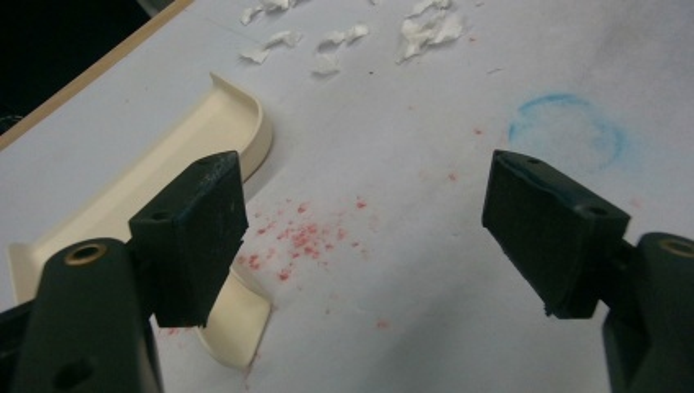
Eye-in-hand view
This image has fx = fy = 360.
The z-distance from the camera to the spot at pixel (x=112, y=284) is 2.5 in.
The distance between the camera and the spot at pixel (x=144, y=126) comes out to 11.1 in.
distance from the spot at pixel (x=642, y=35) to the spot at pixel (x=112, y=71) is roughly 16.8 in
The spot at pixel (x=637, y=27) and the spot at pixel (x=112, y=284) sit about 9.7 in from each other.
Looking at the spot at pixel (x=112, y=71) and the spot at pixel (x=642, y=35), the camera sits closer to the spot at pixel (x=642, y=35).
